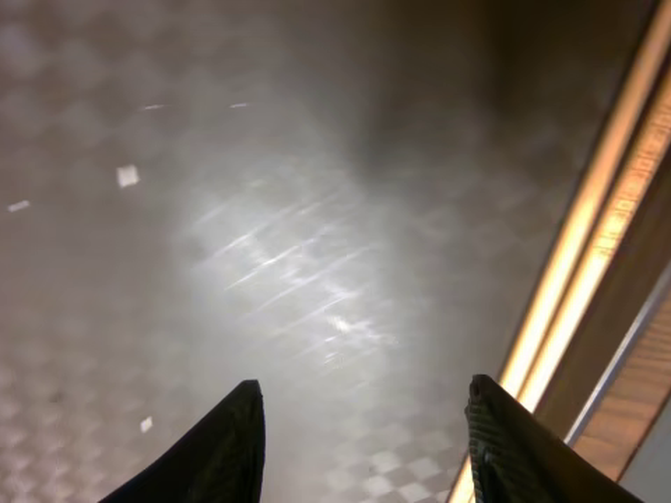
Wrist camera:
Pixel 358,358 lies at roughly 0.173 metres from the camera.
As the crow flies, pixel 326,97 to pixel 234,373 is 0.112 metres.
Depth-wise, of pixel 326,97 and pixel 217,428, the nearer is pixel 217,428.
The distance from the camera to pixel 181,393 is 0.190 metres.
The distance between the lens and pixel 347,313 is 0.164 metres.
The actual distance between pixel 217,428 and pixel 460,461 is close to 0.155 metres.
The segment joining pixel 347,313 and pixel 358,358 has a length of 0.021 metres.
